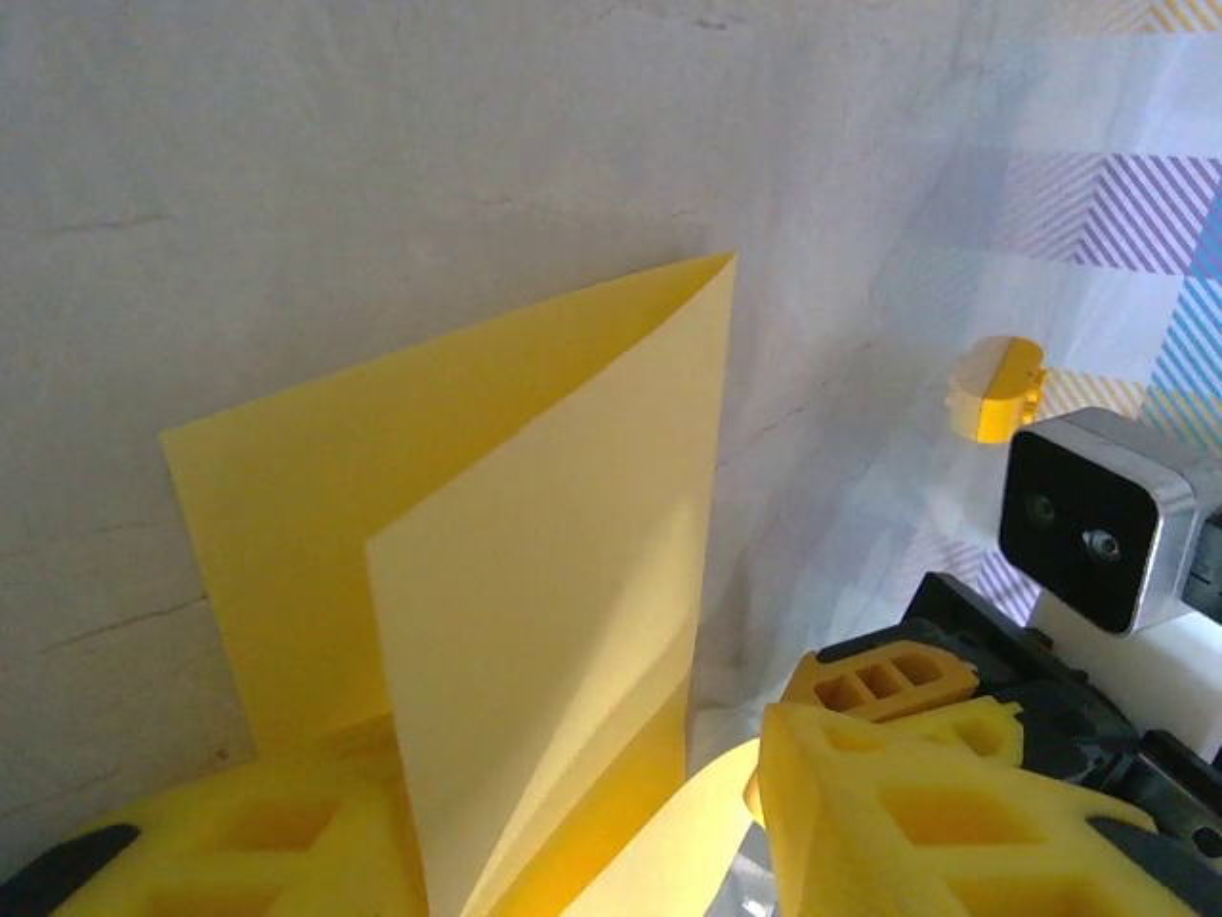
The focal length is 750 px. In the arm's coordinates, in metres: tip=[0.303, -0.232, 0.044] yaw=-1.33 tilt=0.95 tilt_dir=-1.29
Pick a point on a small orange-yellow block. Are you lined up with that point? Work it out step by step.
Small orange-yellow block: at (997, 388)
Spot straight below the gripper: (542, 711)
Gap right in the image ≈ 0.395 m
Gap up in the image ≈ -0.065 m (measured in the arm's xy plane; from this camera angle, the point appears above the landing spot)
Image right, in the arm's axes = (cos(yaw), sin(yaw)) = (cos(-1.33), sin(-1.33)) = (0.238, -0.971)
Image up, in the arm's axes = (-sin(yaw), cos(yaw)) = (0.971, 0.238)
Move = gap right × image right + gap up × image up = 0.395 × (0.238, -0.971) + (-0.065) × (0.971, 0.238) = (0.031, -0.399) m
New position = tip + move = (0.303, -0.232) + (0.031, -0.399) = (0.334, -0.631) m
Distance to move = √(0.031² + (-0.399)²) = 0.400 m
Lined up (within 0.02 m)? 0.400 ≥ 0.02, so no
